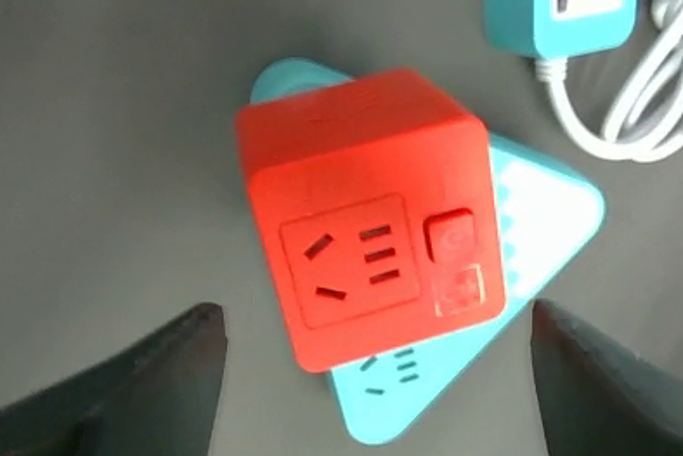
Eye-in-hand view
Taking the red cube plug seen at (366, 215) as the fixed target, in which direction, right or left, must the teal triangular socket seen at (545, 203) travel within the frame? Format: JSON
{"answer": "left"}
in terms of distance from the camera, is the red cube plug seen at (366, 215) farther or closer than the teal triangular socket seen at (545, 203)? Format: JSON
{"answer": "closer"}
